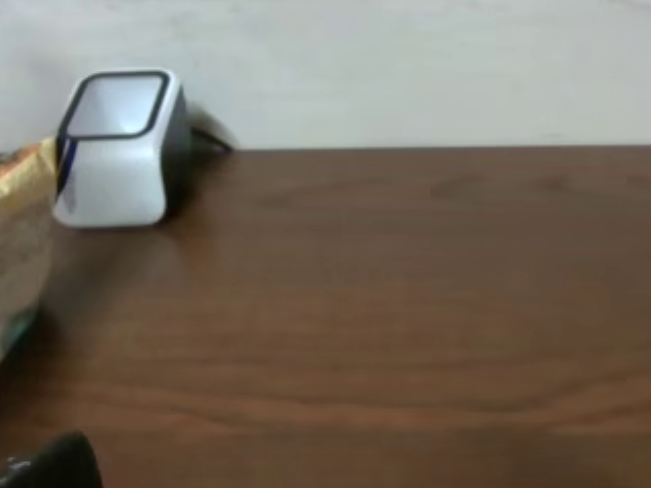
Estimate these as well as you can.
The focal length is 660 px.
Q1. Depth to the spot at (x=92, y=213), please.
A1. 519 mm or so.

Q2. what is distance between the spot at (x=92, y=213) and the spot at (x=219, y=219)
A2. I get 90 mm.

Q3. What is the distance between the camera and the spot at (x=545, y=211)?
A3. Somewhere near 480 mm.

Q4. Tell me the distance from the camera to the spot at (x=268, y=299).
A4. Approximately 423 mm.

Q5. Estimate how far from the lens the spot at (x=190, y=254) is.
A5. The spot at (x=190, y=254) sits about 481 mm away.

